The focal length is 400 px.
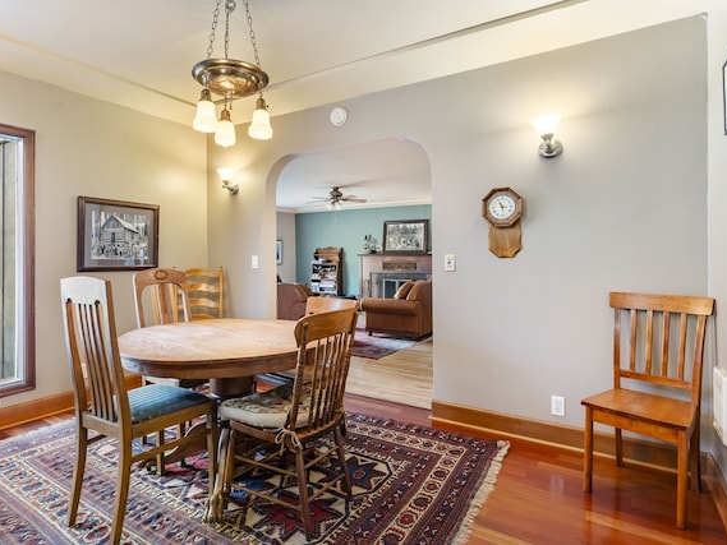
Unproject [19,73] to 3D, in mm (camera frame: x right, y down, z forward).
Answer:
(-2432, -1409, 2747)

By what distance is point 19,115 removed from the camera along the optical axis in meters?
2.78

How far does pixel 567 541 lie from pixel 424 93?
2.74 metres

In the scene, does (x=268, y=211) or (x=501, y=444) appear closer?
(x=501, y=444)

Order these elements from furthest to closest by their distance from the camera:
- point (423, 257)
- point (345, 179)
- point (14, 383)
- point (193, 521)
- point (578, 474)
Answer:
1. point (423, 257)
2. point (345, 179)
3. point (14, 383)
4. point (578, 474)
5. point (193, 521)

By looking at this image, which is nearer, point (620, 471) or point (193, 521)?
point (193, 521)

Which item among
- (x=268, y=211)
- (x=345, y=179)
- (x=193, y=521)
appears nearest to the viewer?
(x=193, y=521)

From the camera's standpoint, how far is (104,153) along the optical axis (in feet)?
10.7

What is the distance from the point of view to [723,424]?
1.87 meters

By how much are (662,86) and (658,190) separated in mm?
570

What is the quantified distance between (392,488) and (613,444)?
4.47 feet

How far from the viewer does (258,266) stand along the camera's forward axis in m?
3.82

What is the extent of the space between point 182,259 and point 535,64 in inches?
133

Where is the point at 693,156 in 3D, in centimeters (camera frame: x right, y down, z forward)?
(175, -62, 224)

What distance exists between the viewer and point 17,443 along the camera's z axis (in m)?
2.46

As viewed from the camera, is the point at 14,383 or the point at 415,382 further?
the point at 415,382

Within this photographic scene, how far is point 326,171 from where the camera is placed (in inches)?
238

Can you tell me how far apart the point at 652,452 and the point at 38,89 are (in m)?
4.67

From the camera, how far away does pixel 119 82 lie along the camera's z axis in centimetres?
298

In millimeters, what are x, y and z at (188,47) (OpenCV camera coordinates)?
(-1132, -1450, 2556)

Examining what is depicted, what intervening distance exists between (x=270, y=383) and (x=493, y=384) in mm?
2030

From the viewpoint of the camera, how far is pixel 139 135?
353 cm

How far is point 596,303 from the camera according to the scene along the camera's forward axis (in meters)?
2.47
